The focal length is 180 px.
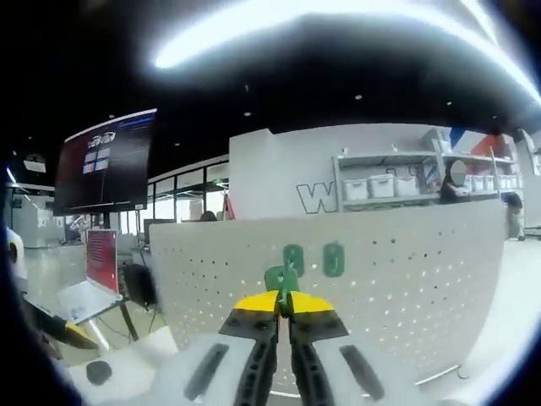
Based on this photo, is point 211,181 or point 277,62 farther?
point 211,181

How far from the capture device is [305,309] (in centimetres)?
8.0

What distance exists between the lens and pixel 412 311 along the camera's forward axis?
6.79 inches

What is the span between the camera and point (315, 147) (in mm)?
2736

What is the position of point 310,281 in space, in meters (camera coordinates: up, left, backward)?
(-0.095, -0.037, -0.216)

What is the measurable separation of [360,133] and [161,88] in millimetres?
2992

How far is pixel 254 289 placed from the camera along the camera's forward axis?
0.776 feet

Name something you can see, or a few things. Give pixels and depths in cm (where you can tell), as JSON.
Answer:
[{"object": "metal shelf", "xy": [385, 200], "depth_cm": 180.9}, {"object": "green hook", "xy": [282, 280], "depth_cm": 12.6}, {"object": "white wall", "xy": [279, 173], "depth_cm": 283.1}, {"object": "pegboard", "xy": [407, 262], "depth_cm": 18.2}, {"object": "large dark wall screen", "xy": [106, 161]}, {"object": "red panel", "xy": [102, 259]}]

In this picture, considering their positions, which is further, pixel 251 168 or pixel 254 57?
pixel 251 168

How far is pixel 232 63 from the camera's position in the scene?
1436mm

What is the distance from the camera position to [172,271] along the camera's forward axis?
0.29 meters

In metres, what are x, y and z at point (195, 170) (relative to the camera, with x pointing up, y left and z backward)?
(0.937, 2.160, -4.060)

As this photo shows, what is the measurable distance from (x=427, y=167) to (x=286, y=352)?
10.467 feet

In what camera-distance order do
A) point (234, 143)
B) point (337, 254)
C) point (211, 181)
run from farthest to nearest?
point (211, 181), point (234, 143), point (337, 254)

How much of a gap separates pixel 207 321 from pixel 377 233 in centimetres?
31.8

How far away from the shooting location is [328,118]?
2568mm

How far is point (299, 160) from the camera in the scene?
2.79 meters

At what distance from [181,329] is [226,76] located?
2.28 meters
